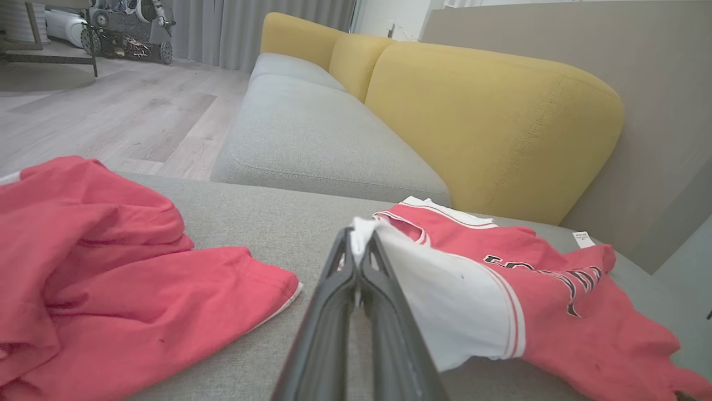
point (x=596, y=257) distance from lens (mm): 383
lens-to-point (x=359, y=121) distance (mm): 914
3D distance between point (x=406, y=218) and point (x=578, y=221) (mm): 646
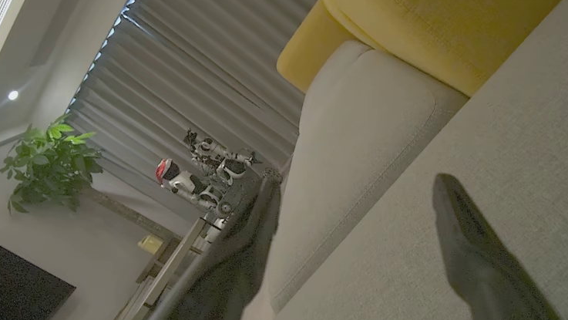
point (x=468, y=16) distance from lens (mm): 486
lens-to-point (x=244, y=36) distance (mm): 3821
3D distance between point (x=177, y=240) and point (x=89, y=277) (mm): 695
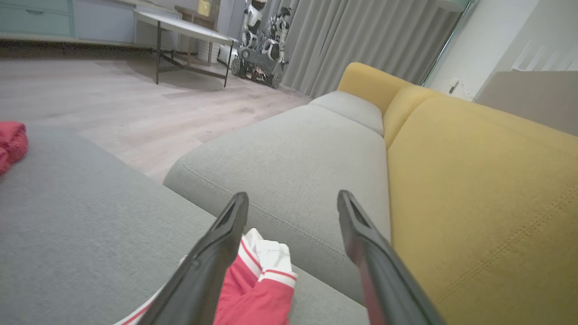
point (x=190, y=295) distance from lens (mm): 60
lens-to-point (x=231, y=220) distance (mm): 91
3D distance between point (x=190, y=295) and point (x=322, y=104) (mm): 1563
